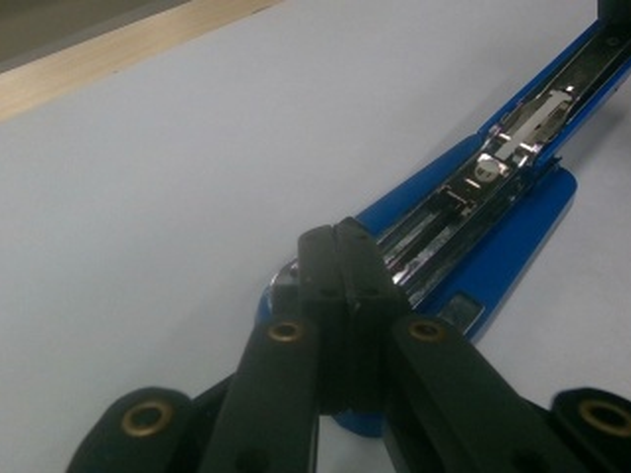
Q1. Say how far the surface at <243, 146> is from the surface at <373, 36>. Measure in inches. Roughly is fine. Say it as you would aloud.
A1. five inches

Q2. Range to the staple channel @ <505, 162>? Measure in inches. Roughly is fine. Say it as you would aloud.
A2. six inches

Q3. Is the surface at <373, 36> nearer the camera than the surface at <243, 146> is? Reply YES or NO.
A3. NO

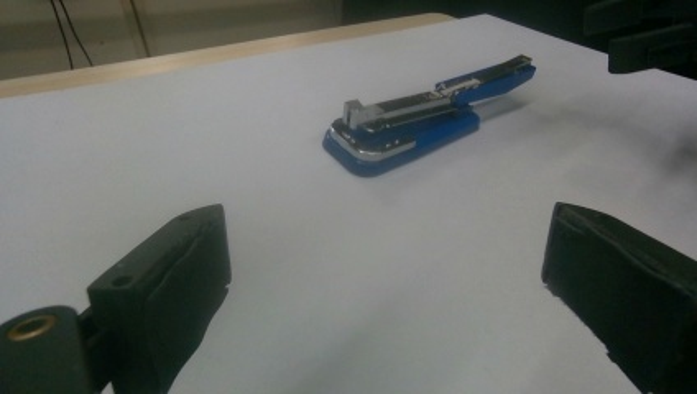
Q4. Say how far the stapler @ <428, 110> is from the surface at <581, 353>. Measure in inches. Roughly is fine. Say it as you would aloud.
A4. seven inches

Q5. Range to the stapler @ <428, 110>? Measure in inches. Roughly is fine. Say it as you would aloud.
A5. eleven inches

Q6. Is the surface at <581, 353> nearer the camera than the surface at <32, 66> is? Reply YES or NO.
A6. YES

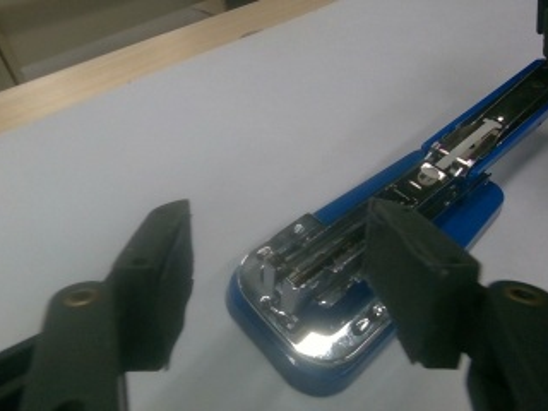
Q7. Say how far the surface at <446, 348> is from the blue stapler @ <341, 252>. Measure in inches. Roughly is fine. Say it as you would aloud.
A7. two inches

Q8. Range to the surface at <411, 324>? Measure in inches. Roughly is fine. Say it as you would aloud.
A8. three inches

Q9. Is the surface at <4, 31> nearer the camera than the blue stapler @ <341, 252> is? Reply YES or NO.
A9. NO

